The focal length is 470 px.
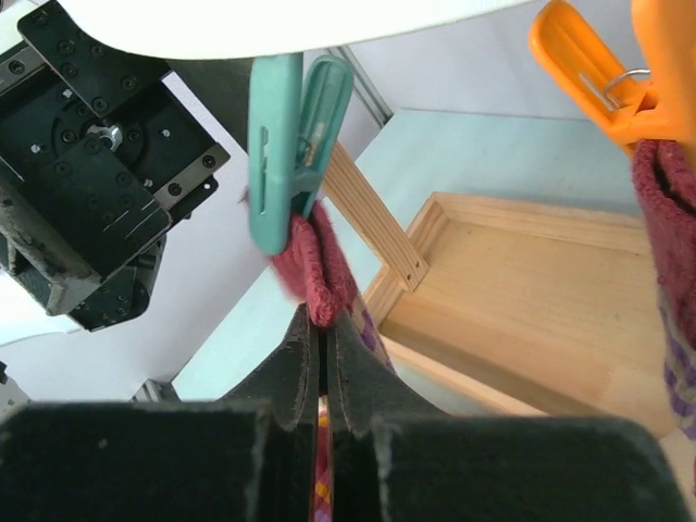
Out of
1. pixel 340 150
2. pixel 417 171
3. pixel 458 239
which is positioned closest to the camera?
pixel 340 150

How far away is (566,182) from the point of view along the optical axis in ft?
2.028

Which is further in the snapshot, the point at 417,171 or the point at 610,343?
the point at 417,171

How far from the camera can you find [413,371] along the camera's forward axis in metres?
0.581

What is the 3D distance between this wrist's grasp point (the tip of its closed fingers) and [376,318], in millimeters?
497

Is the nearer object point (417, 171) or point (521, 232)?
point (521, 232)

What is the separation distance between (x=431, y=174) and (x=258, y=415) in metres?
0.783

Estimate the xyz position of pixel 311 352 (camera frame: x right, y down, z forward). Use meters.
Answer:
(-0.008, 0.020, 0.102)

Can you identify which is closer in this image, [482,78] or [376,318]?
[376,318]

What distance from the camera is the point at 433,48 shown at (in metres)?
0.754

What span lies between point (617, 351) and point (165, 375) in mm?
804

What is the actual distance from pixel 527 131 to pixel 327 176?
367mm

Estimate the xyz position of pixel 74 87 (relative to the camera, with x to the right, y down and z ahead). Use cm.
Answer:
(-11.4, -7.2, 18.9)

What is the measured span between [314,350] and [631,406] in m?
0.423

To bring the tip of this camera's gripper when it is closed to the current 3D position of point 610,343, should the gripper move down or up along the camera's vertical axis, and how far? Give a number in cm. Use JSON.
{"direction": "down", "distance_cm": 6.3}

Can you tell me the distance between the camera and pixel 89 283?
19.1 centimetres

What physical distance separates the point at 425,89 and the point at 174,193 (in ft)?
2.456

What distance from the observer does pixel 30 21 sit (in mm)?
184

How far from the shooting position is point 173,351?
0.929 meters

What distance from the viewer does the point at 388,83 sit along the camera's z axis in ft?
3.047

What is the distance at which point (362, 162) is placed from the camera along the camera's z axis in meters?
0.936

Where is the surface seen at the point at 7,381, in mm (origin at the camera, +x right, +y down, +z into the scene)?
(-338, 119, 446)

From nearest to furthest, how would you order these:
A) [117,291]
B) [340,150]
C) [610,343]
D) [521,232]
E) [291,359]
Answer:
[291,359] → [117,291] → [610,343] → [340,150] → [521,232]

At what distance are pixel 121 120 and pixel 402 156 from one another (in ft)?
2.320

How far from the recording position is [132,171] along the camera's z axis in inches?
7.93

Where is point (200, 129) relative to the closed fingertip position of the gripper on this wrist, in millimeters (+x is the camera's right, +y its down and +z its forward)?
(-62, -79, 69)

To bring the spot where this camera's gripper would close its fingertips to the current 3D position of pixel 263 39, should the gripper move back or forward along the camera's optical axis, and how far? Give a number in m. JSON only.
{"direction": "back", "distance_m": 0.047}
